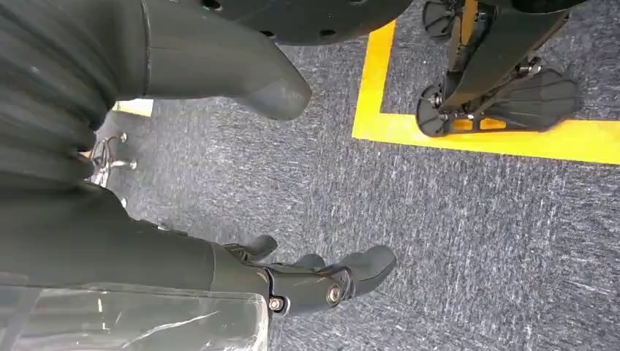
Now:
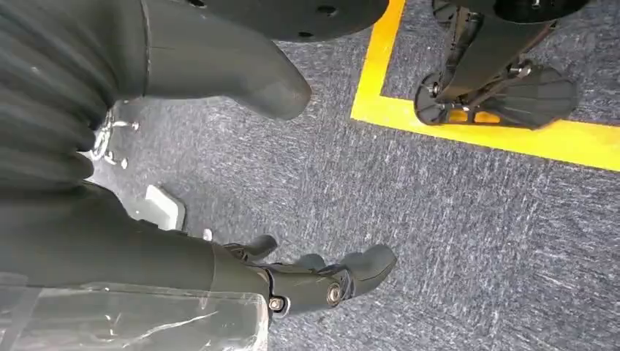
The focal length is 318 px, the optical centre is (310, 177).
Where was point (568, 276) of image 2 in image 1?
[601, 280]
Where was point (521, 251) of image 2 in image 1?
[546, 258]
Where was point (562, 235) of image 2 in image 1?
[588, 237]
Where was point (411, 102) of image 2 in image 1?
[412, 115]
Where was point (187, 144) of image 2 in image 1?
[187, 178]
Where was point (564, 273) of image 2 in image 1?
[596, 278]
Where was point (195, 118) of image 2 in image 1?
[194, 151]
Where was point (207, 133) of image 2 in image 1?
[206, 165]
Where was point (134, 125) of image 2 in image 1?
[132, 164]
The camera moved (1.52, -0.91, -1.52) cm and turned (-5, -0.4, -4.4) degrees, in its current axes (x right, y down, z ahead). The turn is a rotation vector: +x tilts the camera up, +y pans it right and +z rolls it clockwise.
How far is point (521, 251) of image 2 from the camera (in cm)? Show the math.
In image 1: (546, 258)
Lens distortion: small
With the camera's turn undone = (546, 258) rotated by (5, 0.4, 4.4) degrees = (539, 247)
Disparity in x = 539 - 521 = 18 px
Pixels from centre = 539 - 310 = 229 px
Depth = (focal length * move right - pixels from centre * move ahead) / disparity = (318 * 1.52 - 229 * (-1.52)) / 18 = (483.36 - (-348.08)) / 18 = 831.44 / 18 = 46.2 cm
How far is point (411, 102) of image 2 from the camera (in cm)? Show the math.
In image 1: (412, 115)
Lens distortion: small
With the camera's turn undone = (412, 115) rotated by (5, 0.4, 4.4) degrees = (422, 94)
Disparity in x = 422 - 411 = 11 px
Pixels from centre = 422 - 310 = 112 px
Depth = (focal length * move right - pixels from centre * move ahead) / disparity = (318 * 1.52 - 112 * (-1.52)) / 11 = (483.36 - (-170.24)) / 11 = 653.6 / 11 = 59.4 cm
